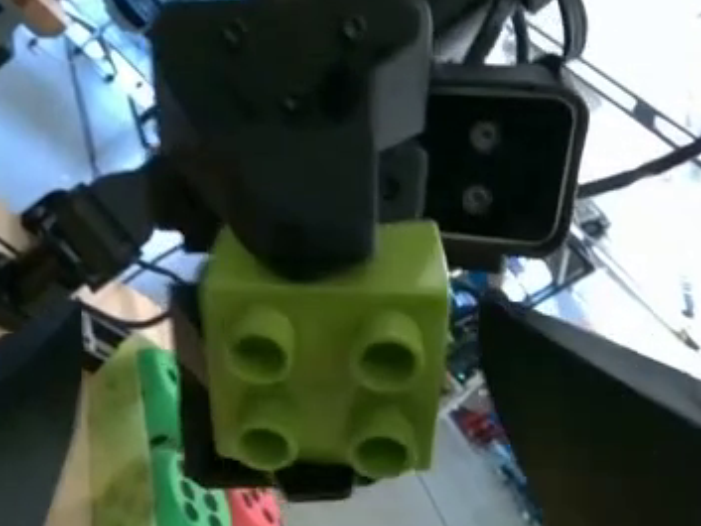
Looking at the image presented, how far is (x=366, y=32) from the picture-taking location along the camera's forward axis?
131 mm

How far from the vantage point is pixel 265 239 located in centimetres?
9.0

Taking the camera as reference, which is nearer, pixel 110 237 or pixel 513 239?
pixel 513 239

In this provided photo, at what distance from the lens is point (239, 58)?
0.13 metres

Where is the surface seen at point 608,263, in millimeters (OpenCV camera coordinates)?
(1595, -9, 4420)

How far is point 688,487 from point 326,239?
47 millimetres

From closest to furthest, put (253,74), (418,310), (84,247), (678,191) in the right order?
(418,310)
(253,74)
(84,247)
(678,191)

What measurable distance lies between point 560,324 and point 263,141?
0.05 meters

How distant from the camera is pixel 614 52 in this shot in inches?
141.42

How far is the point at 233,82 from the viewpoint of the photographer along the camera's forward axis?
12.1cm

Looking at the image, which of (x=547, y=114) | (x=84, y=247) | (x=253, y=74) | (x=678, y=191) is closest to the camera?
(x=253, y=74)

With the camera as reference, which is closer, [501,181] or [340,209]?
[340,209]

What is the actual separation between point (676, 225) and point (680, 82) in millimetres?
1096

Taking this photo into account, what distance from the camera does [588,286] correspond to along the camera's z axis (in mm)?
4482

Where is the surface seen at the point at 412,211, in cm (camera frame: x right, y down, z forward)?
(1.5, -1.4, 17.6)

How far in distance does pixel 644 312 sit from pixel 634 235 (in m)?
0.48

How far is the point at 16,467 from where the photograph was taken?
7.5cm

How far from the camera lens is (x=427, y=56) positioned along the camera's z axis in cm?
13.9

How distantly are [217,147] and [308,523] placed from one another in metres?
3.10

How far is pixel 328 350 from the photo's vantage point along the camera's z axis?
0.296 feet

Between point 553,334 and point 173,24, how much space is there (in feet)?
0.29

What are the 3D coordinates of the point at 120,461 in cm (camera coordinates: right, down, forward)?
(-18.9, 16.3, 51.6)
